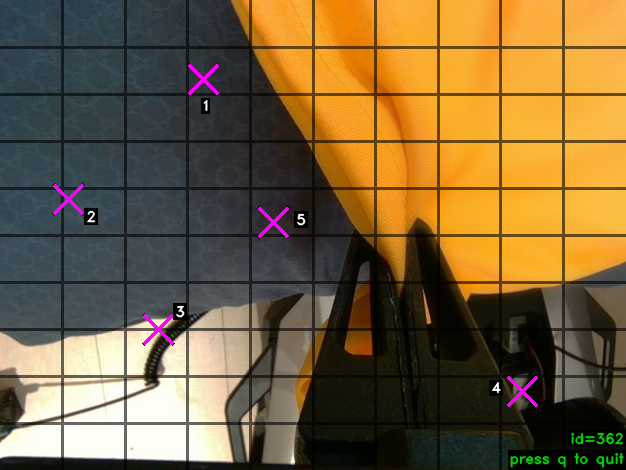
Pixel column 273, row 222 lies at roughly 16.3 centimetres from the camera.
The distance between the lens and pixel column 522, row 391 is 67.2 centimetres.
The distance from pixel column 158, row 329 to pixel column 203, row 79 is 68.6 centimetres.
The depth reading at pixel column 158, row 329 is 74.5 centimetres.
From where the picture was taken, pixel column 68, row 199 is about 14.7 centimetres away.
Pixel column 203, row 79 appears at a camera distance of 13.3 centimetres.
